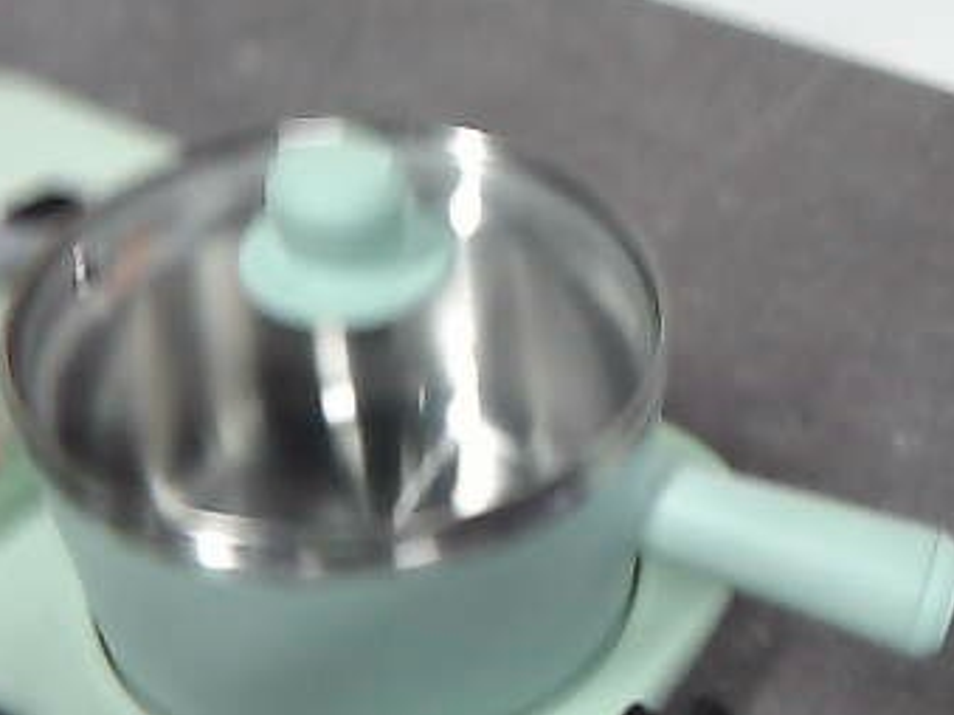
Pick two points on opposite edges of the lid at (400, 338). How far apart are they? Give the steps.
True size: about 15.2 cm
Edges: (6, 370), (660, 318)
Size in pixels = sqrt((660 - 6)^2 + (370 - 318)^2) = 656 px
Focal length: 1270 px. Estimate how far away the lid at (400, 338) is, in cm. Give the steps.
Depth = focal length * true size / size in pixels = 1270 * 15.2 / 656 = 29.4 cm
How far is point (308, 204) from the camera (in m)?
0.287
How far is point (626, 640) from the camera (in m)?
0.359
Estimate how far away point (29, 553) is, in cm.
36.1
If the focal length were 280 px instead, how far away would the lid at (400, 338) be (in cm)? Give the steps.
Depth = focal length * true size / size in pixels = 280 * 15.2 / 656 = 6.5 cm
